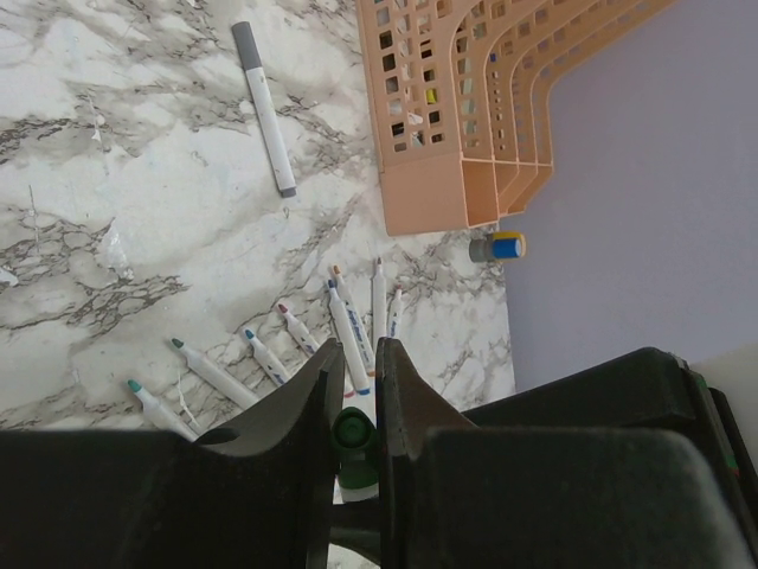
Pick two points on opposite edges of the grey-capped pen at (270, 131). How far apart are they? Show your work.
Actual span ≈ 12.3 cm
Edge pixels: (239, 23), (290, 197)
Apparent span = sqrt((290 - 239)^2 + (197 - 23)^2) = 181 px
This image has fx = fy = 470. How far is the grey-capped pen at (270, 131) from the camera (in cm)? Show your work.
Depth = focal length * actual span / apparent span = 470 * 12.3 / 181 = 31.9 cm
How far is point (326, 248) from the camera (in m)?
0.40
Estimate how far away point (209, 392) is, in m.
0.30
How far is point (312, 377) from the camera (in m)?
0.11
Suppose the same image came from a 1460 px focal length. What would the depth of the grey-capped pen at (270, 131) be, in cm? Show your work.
Depth = focal length * actual span / apparent span = 1460 * 12.3 / 181 = 99.2 cm
